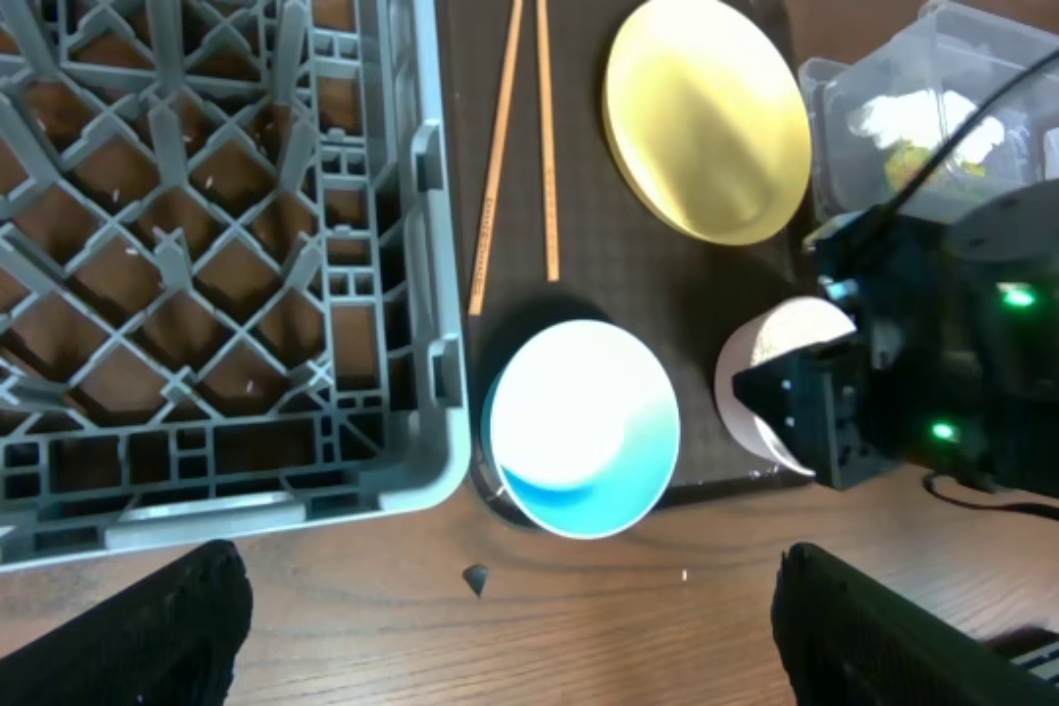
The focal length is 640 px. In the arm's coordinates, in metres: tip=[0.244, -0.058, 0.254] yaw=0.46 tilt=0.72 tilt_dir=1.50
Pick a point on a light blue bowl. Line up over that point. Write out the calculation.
Light blue bowl: at (579, 414)
Spot straight below the gripper: (314, 494)
Error right in the picture: about 0.167 m
Error up in the picture: about 0.042 m
Picture right, in the arm's axes = (cos(yaw), sin(yaw)) = (cos(0.46), sin(0.46)) = (0.896, 0.444)
Picture up, in the arm's axes = (-sin(yaw), cos(yaw)) = (-0.444, 0.896)
Move = error right * picture right + error up * picture up = 0.167 * (0.896, 0.444) + 0.042 * (-0.444, 0.896) = (0.131, 0.112) m
Goal = tip + move = (0.244, -0.058) + (0.131, 0.112) = (0.375, 0.054) m
Distance to move = sqrt(0.131^2 + 0.112^2) = 0.172 m
Lined up to begin with (within 0.02 m)? 0.172 >= 0.02, so no
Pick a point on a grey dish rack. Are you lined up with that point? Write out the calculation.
Grey dish rack: at (291, 428)
Spot straight below the gripper: (314, 494)
Error right in the picture: about -0.004 m
Error up in the picture: about 0.029 m
Picture right, in the arm's axes = (cos(yaw), sin(yaw)) = (cos(0.46), sin(0.46)) = (0.896, 0.444)
Picture up, in the arm's axes = (-sin(yaw), cos(yaw)) = (-0.444, 0.896)
Move = error right * picture right + error up * picture up = -0.004 * (0.896, 0.444) + 0.029 * (-0.444, 0.896) = (-0.016, 0.024) m
Goal = tip + move = (0.244, -0.058) + (-0.016, 0.024) = (0.228, -0.034) m
Distance to move = sqrt((-0.016)^2 + 0.024^2) = 0.029 m
Lined up (within 0.02 m)? 0.029 >= 0.02, so no
